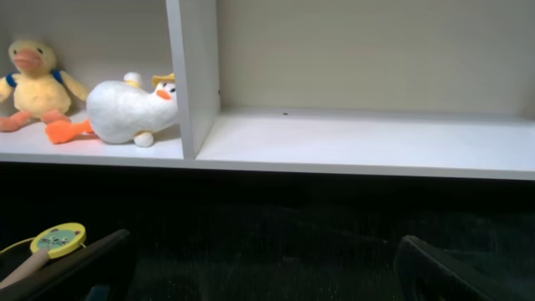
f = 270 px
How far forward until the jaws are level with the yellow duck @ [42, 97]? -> 28.8 centimetres.
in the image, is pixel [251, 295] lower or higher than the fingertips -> Lower.
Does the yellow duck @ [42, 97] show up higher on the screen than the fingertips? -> Yes.
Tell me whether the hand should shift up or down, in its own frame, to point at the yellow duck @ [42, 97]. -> Down.
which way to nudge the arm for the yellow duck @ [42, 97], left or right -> Left.
